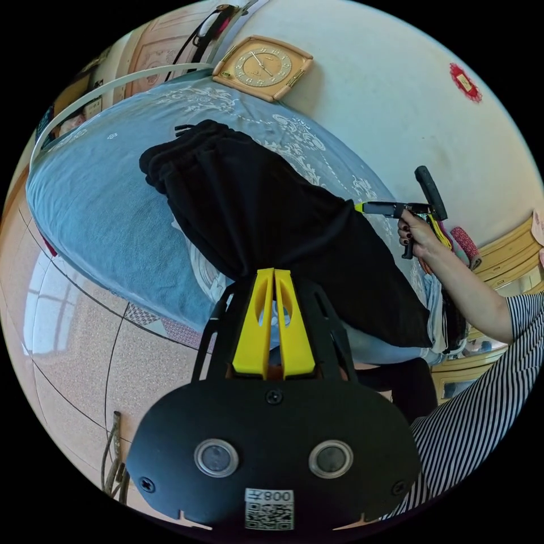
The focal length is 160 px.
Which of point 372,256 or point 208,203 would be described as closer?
point 208,203

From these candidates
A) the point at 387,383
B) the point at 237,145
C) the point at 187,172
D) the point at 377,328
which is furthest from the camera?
the point at 387,383

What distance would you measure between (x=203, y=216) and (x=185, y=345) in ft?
2.772

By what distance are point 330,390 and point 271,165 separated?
359 mm

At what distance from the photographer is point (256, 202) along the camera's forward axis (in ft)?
0.866

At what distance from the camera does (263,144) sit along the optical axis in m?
0.422

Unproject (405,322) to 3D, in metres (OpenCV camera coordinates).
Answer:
(0.521, 0.181, 0.490)

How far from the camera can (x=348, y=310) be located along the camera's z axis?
1.108 feet

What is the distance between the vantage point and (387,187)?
3.517ft

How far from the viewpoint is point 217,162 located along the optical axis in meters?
0.231

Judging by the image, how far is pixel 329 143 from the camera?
730 mm

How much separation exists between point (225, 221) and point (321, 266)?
8.40 inches

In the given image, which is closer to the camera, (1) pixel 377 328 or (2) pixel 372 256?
(1) pixel 377 328

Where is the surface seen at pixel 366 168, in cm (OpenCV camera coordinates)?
(70.5, -82.2, 92.7)

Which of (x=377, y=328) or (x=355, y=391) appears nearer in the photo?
(x=355, y=391)

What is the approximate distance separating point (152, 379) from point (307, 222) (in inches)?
42.58

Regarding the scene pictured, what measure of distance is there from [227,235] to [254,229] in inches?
1.88

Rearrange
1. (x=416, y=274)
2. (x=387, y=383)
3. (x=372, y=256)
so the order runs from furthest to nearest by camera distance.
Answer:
(x=416, y=274) → (x=387, y=383) → (x=372, y=256)

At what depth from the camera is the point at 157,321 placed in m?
0.734

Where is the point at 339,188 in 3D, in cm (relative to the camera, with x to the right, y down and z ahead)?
(26.6, -35.7, 56.3)

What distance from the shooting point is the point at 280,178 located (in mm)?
302

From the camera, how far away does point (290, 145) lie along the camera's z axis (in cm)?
49.9

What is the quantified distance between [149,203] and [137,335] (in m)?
0.848
